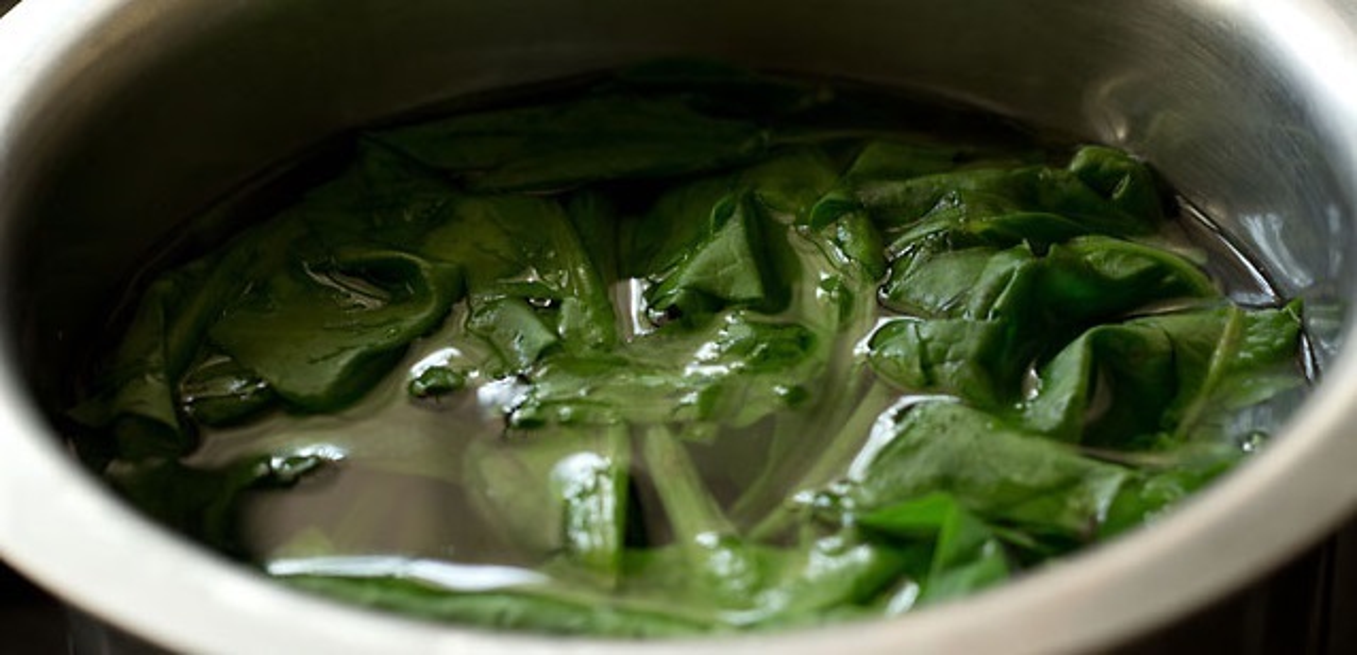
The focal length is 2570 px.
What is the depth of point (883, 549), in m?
0.339
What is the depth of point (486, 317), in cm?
38.6
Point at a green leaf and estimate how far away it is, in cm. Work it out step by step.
Location: (985, 471)
Opposite edges: (868, 451), (1115, 496)
Apparent size = √((1115 − 868)² + (496 − 451)²) = 251 px
True size ≈ 3.4 cm
Depth = focal length × true size / apparent size = 2570 × 3.4 / 251 = 34.8 cm
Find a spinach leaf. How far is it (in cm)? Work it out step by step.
Location: (575, 141)
Opposite edges: (371, 137), (762, 137)
Apparent size = 762 − 371 = 391 px
True size ≈ 6.5 cm
Depth = focal length × true size / apparent size = 2570 × 6.5 / 391 = 42.7 cm
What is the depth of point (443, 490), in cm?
36.3
